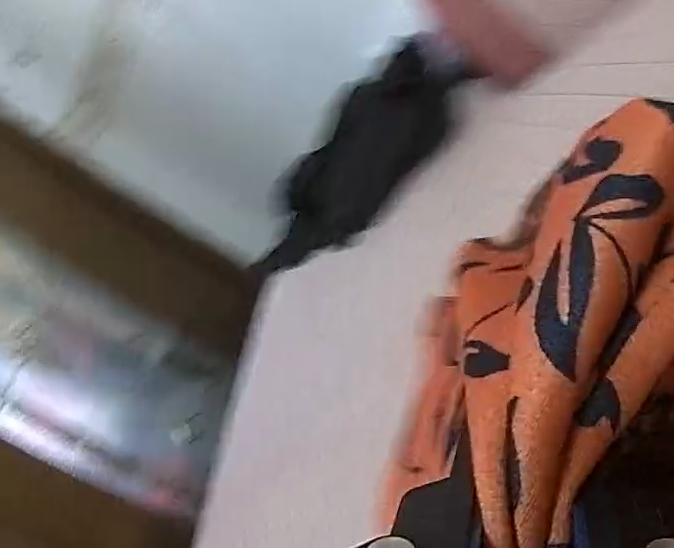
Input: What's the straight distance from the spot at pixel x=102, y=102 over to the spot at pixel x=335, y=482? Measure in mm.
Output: About 1069 mm apart.
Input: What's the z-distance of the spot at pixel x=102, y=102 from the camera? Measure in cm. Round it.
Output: That's 123 cm.
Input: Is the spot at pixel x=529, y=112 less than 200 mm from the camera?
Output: No
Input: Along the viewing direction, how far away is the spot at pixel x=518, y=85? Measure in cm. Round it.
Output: Roughly 57 cm from the viewpoint.
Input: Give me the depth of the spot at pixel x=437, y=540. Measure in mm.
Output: Close to 85 mm.
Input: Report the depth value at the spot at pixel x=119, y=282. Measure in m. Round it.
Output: Around 1.17 m.
